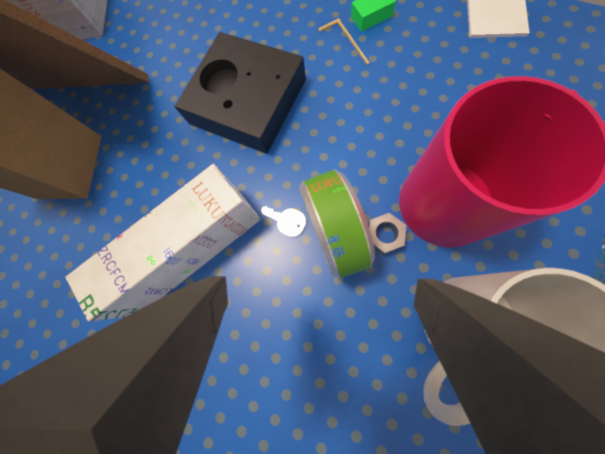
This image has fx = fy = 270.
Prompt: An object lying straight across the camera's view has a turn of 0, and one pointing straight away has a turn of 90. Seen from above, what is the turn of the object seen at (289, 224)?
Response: 27°

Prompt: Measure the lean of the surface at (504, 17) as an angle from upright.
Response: 90°

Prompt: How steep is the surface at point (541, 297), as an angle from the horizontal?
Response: 90°

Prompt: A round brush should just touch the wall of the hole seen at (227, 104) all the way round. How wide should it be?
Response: 1 cm

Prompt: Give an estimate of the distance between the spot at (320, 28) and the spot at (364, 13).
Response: 5 cm

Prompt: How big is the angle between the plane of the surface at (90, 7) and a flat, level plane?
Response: 90°

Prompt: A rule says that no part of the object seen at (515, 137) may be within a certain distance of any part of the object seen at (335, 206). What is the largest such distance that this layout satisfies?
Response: 5 cm

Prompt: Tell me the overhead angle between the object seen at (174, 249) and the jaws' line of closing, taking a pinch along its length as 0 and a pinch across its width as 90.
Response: 39°

